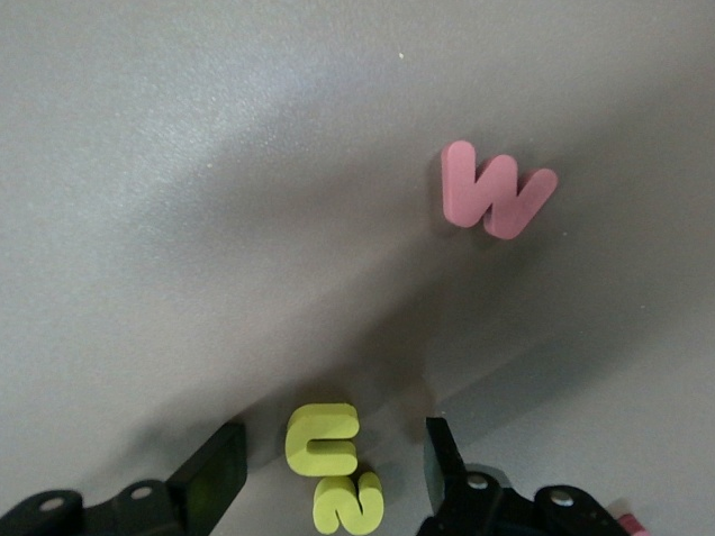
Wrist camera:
Q: Tell me the distance from the viewpoint to the point at <464, 520>.
A: 3.6 inches
B: 12.8 inches
C: 1.9 inches
D: 6.8 inches
A: A
Q: what is distance between the point at <293, 400> and the point at <662, 260>
A: 5.4 inches
B: 3.1 inches
A: A
Q: Check whether the distance from the camera to the point at <93, 285> is below 4 inches.
A: Yes
B: No
A: B
